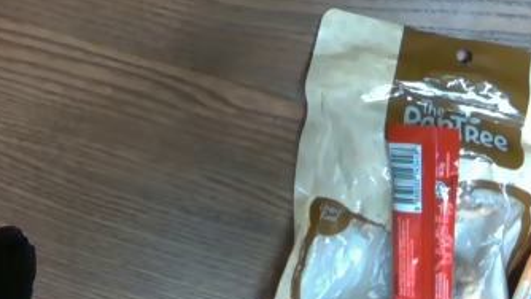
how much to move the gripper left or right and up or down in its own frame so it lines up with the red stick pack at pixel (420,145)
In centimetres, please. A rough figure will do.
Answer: right: 6 / down: 7
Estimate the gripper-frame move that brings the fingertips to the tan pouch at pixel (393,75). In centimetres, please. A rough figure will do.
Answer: right: 5 / down: 4 / forward: 17
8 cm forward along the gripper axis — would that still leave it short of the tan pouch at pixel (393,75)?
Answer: yes
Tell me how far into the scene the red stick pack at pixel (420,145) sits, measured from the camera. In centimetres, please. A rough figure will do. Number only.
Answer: 25
